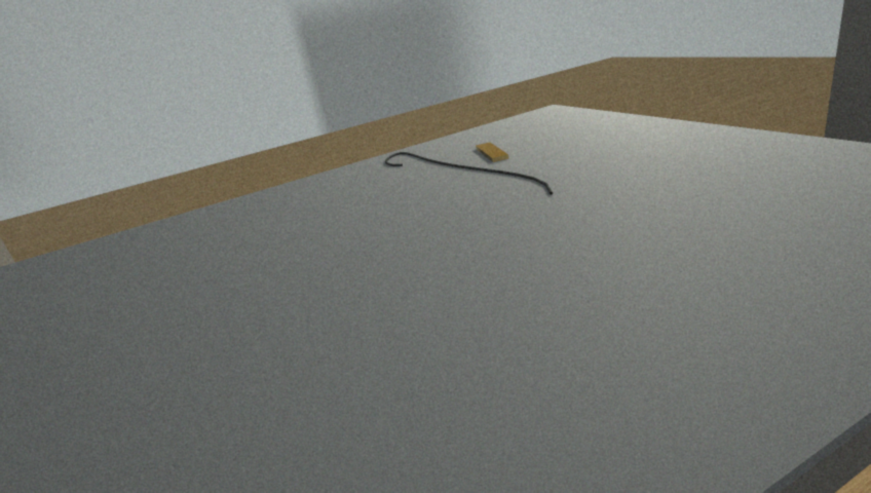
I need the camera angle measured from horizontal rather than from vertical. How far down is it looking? Roughly 25°
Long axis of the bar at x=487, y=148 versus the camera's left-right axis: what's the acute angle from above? Roughly 78°
